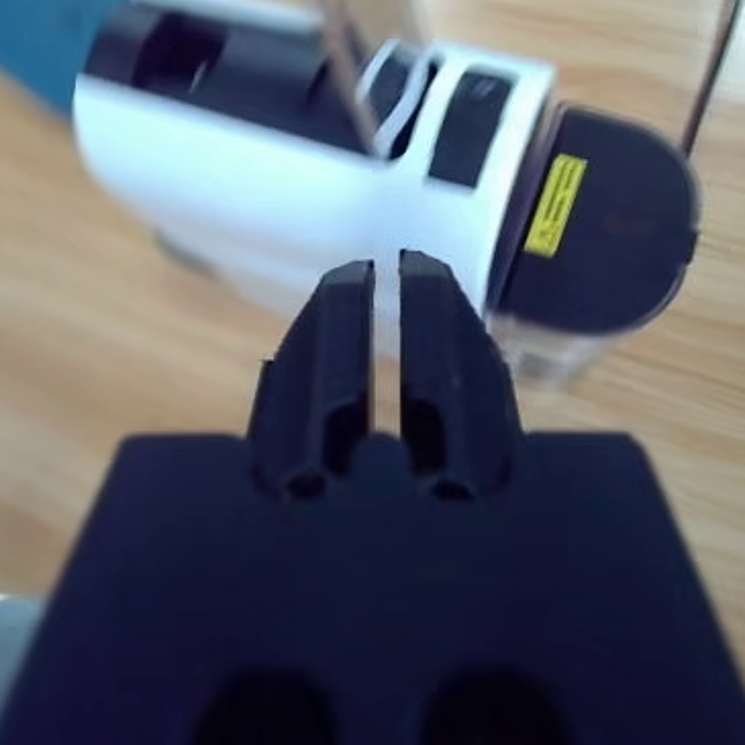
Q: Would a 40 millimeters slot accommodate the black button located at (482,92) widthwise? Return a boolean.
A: True
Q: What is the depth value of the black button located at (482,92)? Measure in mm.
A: Roughly 219 millimeters
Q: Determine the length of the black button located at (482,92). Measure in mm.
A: Roughly 43 millimeters
